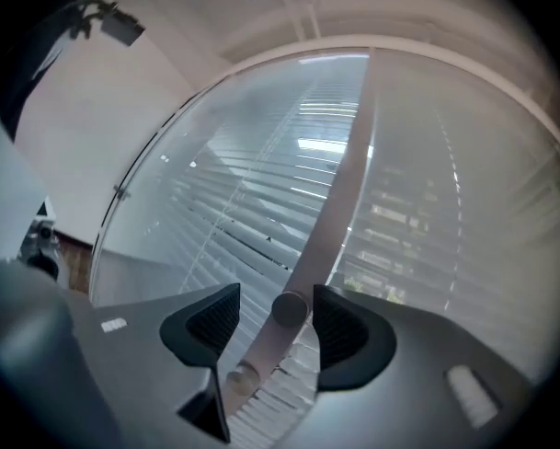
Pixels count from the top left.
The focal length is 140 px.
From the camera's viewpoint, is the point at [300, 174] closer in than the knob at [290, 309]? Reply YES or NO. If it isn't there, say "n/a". NO
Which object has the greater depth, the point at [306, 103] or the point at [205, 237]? the point at [306, 103]
